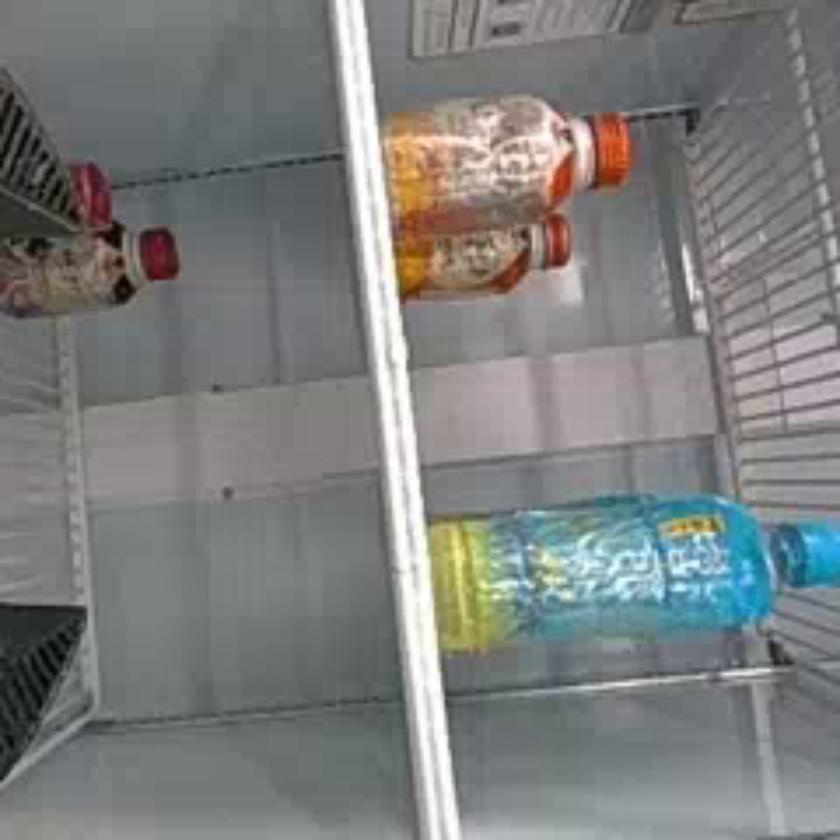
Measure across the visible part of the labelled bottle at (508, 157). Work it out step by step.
Actual size ≈ 6.4 cm
Opposite edges: (502, 98), (517, 227)
Size in the image = √((517 − 502)² + (227 − 98)²) = 130 px
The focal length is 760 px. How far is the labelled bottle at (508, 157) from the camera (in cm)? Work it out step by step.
Distance from the camera = focal length × actual size ÷ size in the image = 760 × 6.4 ÷ 130 = 37.4 cm
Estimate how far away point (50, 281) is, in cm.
52.8
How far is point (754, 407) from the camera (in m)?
0.613
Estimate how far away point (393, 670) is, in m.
0.649
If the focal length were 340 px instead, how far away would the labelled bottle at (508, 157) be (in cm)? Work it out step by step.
Distance from the camera = focal length × actual size ÷ size in the image = 340 × 6.4 ÷ 130 = 16.7 cm
